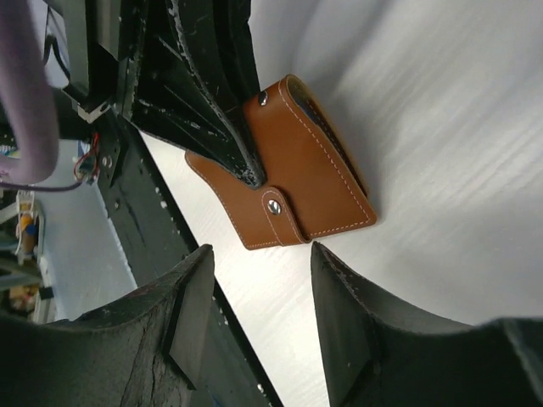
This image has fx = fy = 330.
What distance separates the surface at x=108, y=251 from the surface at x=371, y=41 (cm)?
40.9 cm
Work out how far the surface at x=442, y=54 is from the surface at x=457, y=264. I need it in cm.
8.7 cm
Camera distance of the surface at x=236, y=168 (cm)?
18.1 cm
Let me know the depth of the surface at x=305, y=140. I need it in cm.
15.1 cm
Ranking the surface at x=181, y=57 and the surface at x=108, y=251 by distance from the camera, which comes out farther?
the surface at x=108, y=251
